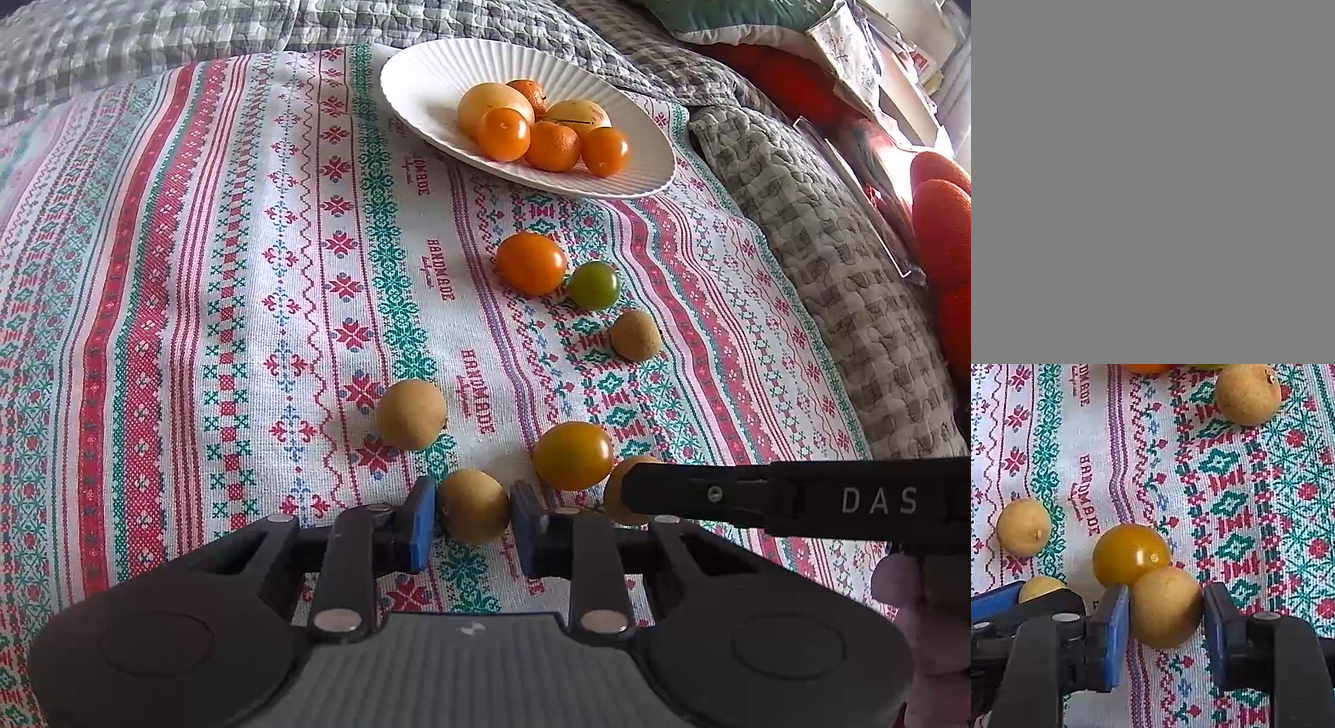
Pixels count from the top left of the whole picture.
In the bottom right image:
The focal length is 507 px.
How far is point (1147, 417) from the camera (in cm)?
22.5
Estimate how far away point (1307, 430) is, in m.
0.183
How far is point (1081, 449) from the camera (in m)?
0.240
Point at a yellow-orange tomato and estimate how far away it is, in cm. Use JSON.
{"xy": [1131, 553], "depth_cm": 18.2}
